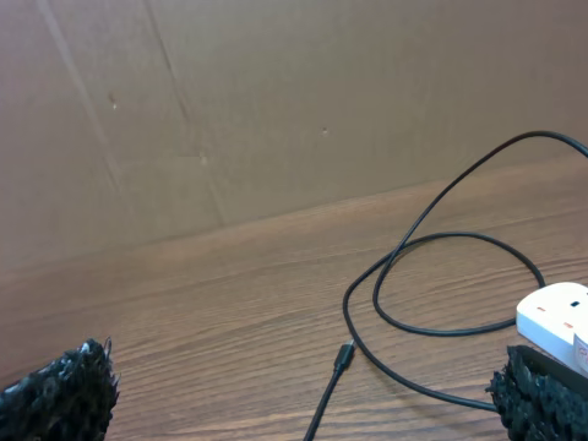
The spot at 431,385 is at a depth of 0.294 m.
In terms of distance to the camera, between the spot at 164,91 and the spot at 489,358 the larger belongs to the spot at 164,91.
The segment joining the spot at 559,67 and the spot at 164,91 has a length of 0.572 m.
